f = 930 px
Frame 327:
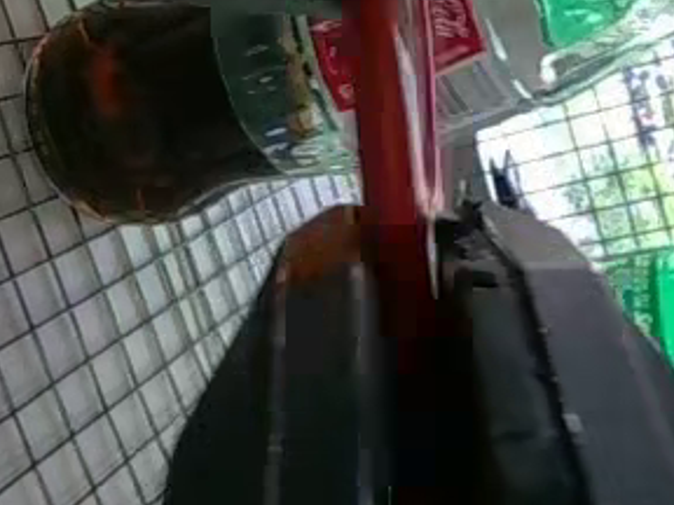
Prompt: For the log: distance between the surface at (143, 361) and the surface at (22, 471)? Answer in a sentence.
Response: The straight-line distance between the surface at (143, 361) and the surface at (22, 471) is 0.046 meters.

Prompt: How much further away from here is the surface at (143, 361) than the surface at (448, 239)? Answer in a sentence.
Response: In this image, the surface at (143, 361) is behind the surface at (448, 239) by roughly 0.140 meters.

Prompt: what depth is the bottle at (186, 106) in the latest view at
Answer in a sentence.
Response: The bottle at (186, 106) in the latest view sits 0.189 meters from the camera.

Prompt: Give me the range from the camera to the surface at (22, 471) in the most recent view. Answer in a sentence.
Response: The estimated depth of the surface at (22, 471) in the most recent view from the camera is 0.191 meters.

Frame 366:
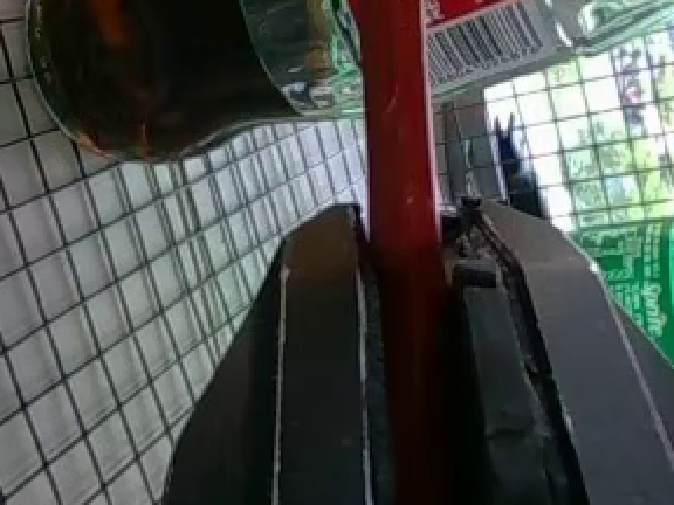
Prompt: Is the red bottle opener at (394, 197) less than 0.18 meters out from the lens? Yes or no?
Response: Yes

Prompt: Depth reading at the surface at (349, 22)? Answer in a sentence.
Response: The depth of the surface at (349, 22) is 0.166 meters.

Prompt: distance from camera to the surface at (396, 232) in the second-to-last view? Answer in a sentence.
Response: From the lens, the surface at (396, 232) in the second-to-last view is about 0.082 meters away.

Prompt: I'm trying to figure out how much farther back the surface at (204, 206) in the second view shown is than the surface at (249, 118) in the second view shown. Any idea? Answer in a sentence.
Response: The front-to-back separation from the surface at (249, 118) in the second view shown back to the surface at (204, 206) in the second view shown is 0.056 meters.

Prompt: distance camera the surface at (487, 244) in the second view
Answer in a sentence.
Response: The camera is separated from the surface at (487, 244) in the second view by 0.089 meters.

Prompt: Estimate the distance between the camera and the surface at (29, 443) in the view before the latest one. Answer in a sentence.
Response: The camera is separated from the surface at (29, 443) in the view before the latest one by 0.193 meters.

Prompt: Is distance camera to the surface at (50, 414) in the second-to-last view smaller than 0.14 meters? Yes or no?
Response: No

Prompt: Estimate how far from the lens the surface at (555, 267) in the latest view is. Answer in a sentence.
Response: Measured from the camera, the surface at (555, 267) in the latest view is 0.082 meters away.

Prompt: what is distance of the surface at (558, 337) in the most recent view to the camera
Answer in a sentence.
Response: The surface at (558, 337) in the most recent view sits 0.071 meters from the camera.

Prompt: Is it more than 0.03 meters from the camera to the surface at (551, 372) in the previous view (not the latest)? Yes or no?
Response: Yes

